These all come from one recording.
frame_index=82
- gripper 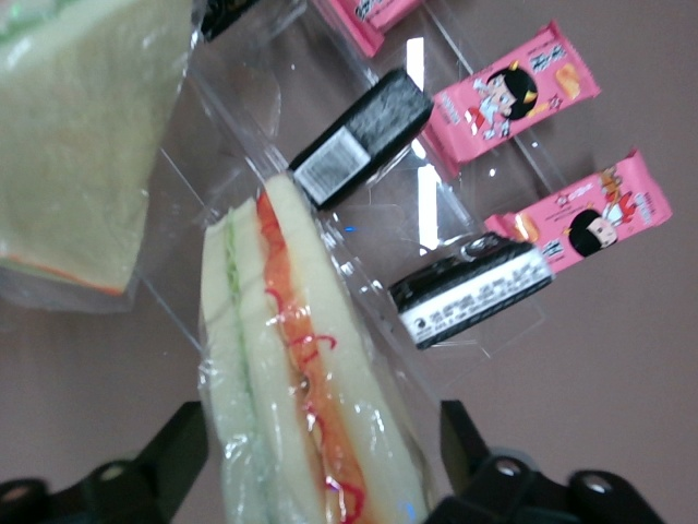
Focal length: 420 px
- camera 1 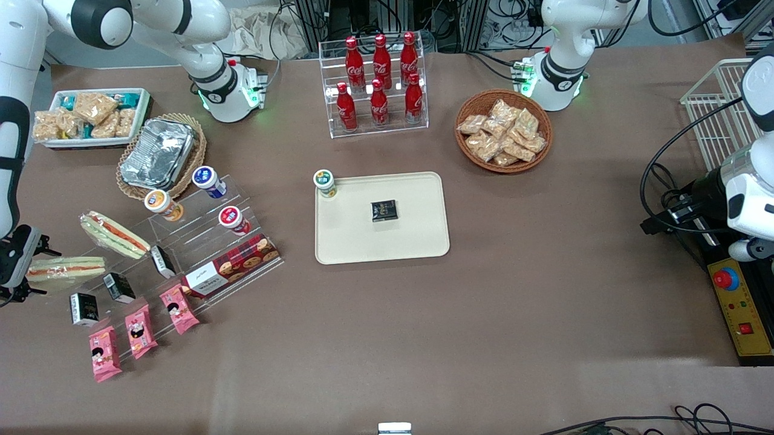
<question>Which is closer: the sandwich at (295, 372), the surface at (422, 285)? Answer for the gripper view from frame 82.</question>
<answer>the sandwich at (295, 372)</answer>
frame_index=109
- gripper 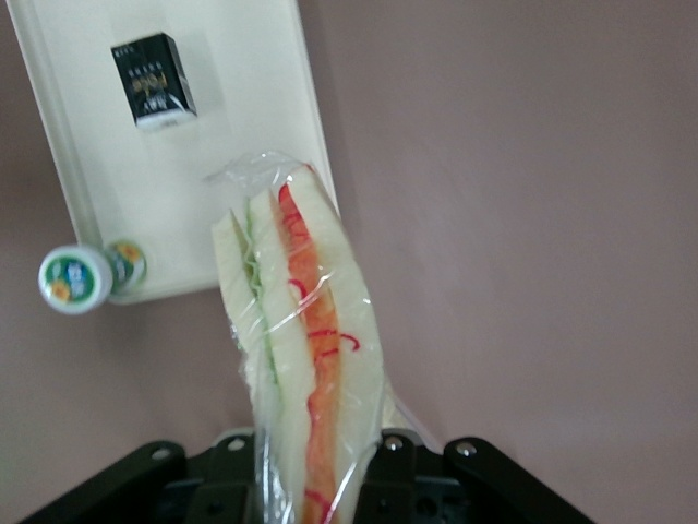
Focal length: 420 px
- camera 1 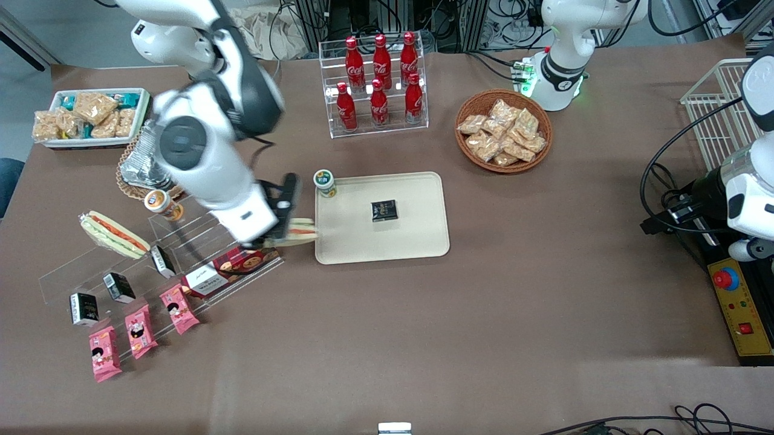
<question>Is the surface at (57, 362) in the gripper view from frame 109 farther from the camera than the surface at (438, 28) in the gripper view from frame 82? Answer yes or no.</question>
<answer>yes</answer>
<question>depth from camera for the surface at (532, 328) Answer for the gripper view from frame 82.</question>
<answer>34.7 cm</answer>
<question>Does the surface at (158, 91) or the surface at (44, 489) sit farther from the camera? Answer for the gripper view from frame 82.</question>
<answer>the surface at (158, 91)</answer>
